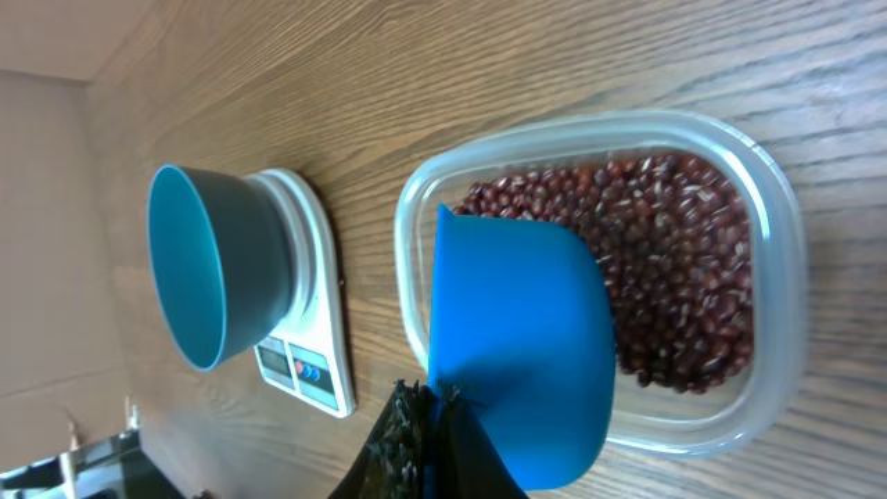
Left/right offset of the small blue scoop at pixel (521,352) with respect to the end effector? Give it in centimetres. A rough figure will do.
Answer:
That's 2 cm to the right.
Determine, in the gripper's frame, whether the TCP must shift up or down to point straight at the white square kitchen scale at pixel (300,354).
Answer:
It's down.
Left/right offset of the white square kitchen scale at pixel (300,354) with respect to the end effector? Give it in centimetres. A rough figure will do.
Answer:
That's 13 cm to the left.
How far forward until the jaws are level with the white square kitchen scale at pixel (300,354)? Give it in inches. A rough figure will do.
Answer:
11 in in the pointing direction.
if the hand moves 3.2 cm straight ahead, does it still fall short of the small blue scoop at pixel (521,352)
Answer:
Nope
